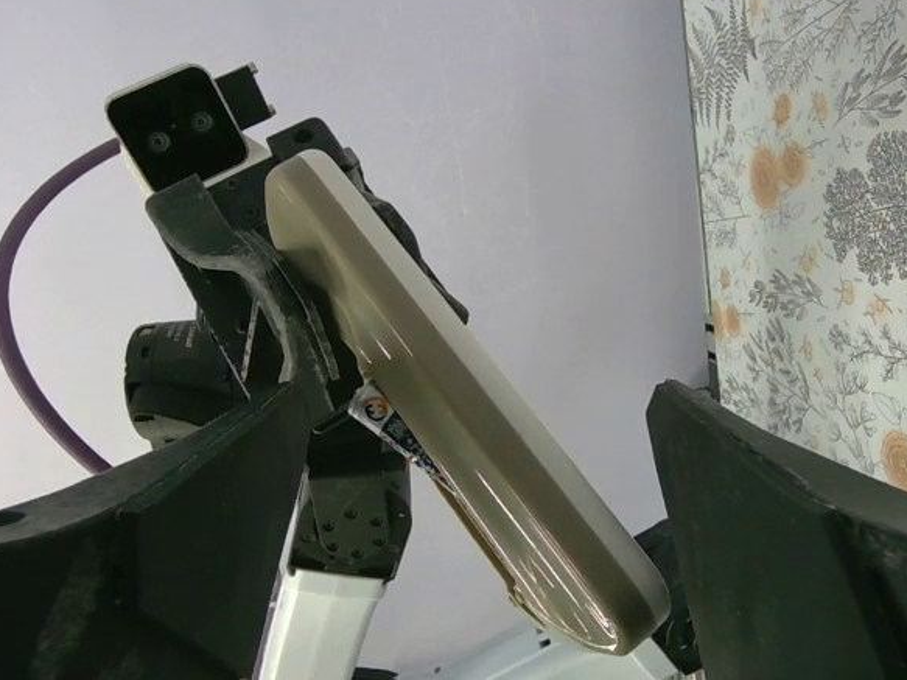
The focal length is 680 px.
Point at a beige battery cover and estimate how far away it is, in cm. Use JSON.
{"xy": [584, 579], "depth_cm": 12.2}
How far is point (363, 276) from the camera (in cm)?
14.6
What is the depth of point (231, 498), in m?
0.10
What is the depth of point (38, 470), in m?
0.70
